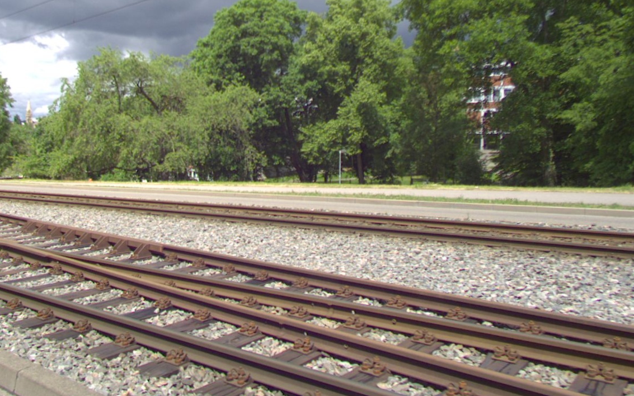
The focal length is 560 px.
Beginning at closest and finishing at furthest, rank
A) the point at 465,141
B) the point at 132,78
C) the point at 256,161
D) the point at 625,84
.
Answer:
the point at 625,84 → the point at 132,78 → the point at 465,141 → the point at 256,161

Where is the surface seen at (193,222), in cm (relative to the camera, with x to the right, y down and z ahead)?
(-280, 55, 1244)

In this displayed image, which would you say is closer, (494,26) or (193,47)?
(494,26)

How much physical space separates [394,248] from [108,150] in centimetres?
3569

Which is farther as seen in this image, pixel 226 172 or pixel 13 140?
pixel 13 140

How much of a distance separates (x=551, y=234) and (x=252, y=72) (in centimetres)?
4069

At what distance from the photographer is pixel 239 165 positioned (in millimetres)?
48810

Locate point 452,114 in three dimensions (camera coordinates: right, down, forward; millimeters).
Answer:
(9871, -6045, 43368)

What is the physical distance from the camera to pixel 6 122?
6075 cm

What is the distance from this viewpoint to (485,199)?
1816 centimetres

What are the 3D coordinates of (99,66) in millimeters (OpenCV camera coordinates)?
(-14814, -8697, 35990)

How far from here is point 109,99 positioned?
4254 centimetres

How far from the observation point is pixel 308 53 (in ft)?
148

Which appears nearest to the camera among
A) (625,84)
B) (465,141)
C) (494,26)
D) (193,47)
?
(625,84)

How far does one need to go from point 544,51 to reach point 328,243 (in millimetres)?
28030

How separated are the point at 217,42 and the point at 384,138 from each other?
15.5m

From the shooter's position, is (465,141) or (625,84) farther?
(465,141)

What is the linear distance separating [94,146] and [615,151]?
107 ft

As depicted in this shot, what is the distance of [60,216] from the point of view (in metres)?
13.6

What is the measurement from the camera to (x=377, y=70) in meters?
45.5

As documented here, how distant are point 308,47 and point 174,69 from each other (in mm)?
11810

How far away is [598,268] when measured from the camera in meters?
7.36

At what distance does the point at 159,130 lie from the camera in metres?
36.3
